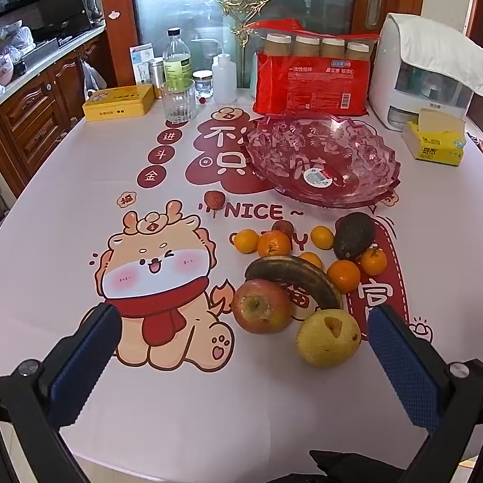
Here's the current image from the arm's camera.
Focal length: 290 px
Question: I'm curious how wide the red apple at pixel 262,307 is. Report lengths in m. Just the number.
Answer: 0.070

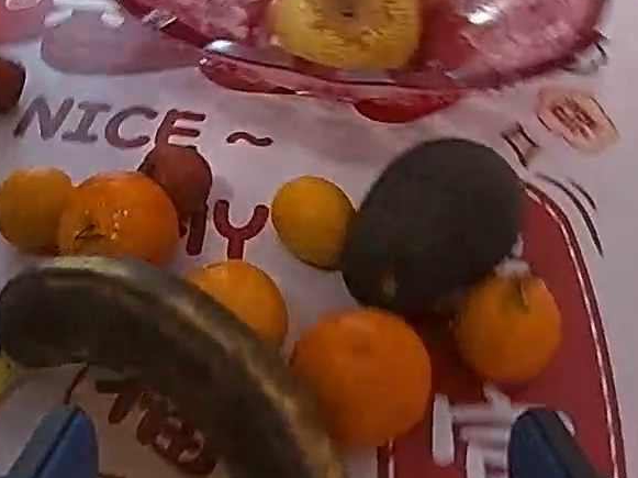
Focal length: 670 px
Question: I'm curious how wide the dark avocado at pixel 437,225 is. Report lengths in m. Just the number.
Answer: 0.051

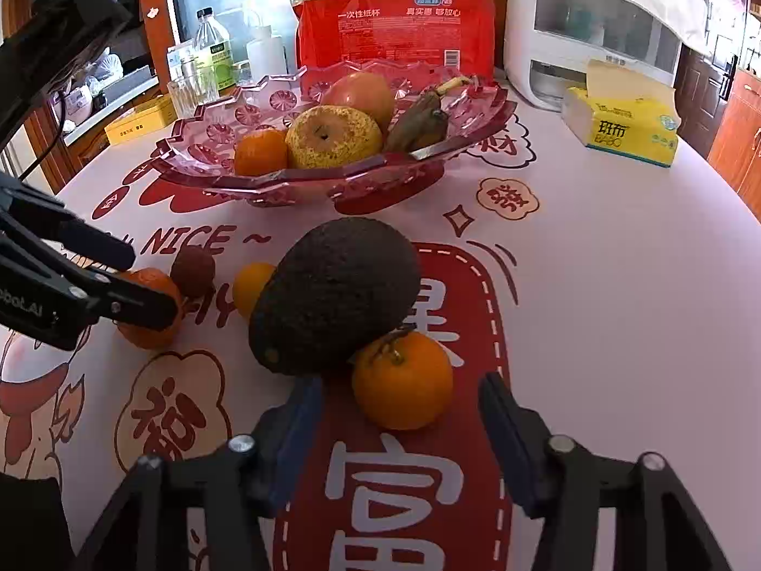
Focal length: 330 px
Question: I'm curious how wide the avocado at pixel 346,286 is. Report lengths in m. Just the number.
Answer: 0.051

